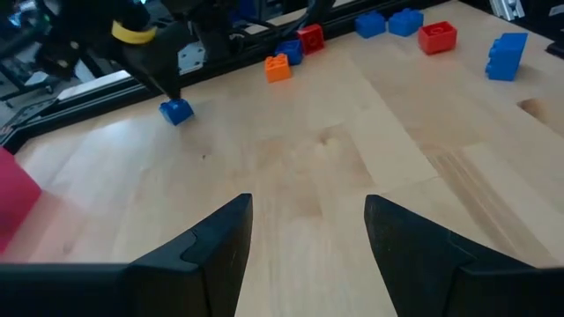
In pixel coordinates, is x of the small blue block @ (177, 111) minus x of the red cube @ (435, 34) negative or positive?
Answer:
Negative
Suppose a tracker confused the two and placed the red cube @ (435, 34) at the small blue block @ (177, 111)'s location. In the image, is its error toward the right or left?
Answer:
Left
